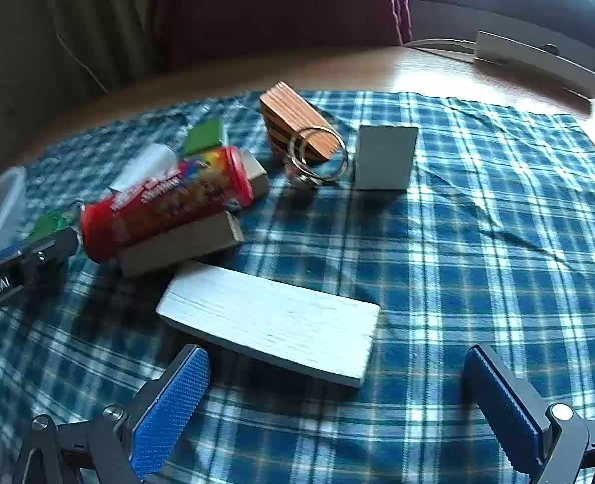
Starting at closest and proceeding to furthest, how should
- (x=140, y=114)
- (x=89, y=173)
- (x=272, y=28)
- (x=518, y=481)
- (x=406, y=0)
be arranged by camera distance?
(x=518, y=481)
(x=89, y=173)
(x=140, y=114)
(x=406, y=0)
(x=272, y=28)

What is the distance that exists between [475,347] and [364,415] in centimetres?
4.8

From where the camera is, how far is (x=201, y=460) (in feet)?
0.31

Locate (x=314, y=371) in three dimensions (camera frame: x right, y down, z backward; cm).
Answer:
(0.5, 4.5, -10.1)

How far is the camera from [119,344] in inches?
5.14

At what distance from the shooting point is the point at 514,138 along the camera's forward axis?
0.623ft

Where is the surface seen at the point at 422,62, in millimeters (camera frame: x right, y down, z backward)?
(145, -226, -313)

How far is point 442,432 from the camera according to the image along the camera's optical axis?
0.286 ft

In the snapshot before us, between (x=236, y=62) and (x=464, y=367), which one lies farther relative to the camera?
(x=236, y=62)

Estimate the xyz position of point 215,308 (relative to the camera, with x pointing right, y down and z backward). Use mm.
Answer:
(-34, 26, -120)

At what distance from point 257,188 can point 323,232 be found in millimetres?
48

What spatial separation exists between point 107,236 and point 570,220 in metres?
0.26

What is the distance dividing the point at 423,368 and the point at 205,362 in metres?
0.09

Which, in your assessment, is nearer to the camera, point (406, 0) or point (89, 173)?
point (89, 173)

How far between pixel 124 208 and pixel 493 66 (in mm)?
443

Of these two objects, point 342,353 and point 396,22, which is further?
point 396,22

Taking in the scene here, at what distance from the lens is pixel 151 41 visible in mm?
475

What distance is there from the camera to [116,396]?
113mm

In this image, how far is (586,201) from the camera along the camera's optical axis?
0.447 ft

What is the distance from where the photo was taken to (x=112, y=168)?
242 millimetres

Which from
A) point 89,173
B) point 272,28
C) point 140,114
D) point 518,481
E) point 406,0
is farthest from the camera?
point 272,28

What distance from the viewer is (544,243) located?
0.421ft

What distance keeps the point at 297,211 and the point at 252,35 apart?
416mm
